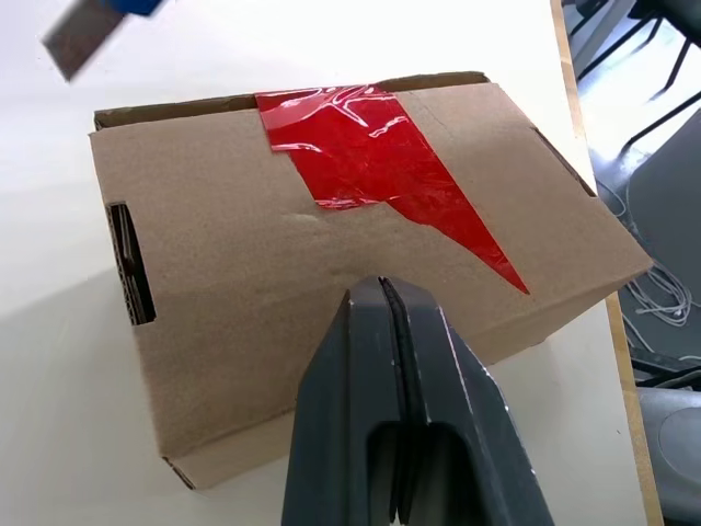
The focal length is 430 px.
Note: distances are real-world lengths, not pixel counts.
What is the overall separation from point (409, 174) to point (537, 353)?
0.09 m

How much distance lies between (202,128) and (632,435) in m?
0.18

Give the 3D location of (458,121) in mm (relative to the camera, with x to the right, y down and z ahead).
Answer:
(37, -49, 148)

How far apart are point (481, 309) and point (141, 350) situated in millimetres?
78

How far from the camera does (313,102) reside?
0.14 m

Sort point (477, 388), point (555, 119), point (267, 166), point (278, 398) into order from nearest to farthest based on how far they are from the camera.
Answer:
point (477, 388) → point (278, 398) → point (267, 166) → point (555, 119)

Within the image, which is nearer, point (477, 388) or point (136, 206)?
point (477, 388)

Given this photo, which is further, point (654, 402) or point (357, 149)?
point (654, 402)

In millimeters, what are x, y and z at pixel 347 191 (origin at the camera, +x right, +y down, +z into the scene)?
(-1, -20, 121)

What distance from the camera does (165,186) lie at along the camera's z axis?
4.31 inches

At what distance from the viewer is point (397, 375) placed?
0.210 feet

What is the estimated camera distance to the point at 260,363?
90mm

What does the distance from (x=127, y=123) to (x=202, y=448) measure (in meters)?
0.09

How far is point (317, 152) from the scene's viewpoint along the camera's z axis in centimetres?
12.7

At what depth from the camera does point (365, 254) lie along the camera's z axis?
110 mm

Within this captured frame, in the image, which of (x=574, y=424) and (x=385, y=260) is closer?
(x=385, y=260)

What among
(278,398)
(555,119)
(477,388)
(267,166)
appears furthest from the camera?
(555,119)

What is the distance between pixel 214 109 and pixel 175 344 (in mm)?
76

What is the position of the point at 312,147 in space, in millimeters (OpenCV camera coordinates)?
(-11, -35, 128)

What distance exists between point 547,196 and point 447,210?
3.8 cm

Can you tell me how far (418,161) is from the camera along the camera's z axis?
0.13 meters

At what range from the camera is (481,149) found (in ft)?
0.47

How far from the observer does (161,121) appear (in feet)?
0.40
